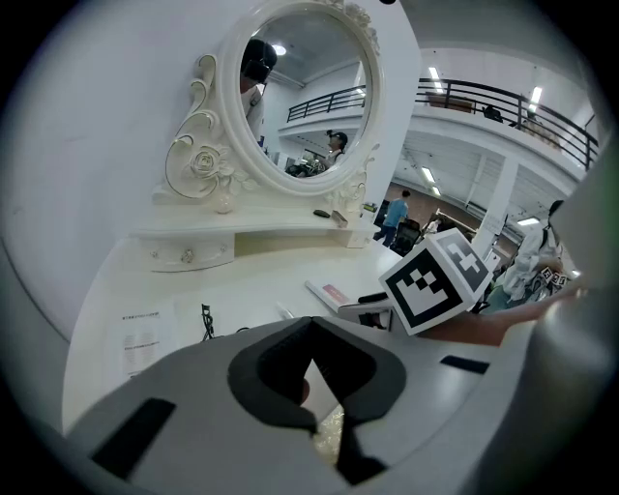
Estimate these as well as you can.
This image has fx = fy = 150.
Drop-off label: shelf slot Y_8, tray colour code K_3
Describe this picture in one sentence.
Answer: A gripper with dark jaws reaches over a white dressing table with an ornate mirror, in a large room with a railed upper level and people in the background.
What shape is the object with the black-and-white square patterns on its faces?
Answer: It is a cube.
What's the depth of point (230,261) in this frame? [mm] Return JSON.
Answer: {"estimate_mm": 287}
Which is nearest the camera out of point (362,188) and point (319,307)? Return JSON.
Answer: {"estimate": "point (319,307)"}
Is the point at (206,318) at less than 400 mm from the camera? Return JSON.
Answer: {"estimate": true}
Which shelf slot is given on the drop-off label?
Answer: The shelf slot is Y_8.
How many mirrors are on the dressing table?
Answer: There is one mirror.
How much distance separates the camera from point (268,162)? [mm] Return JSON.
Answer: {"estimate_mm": 315}
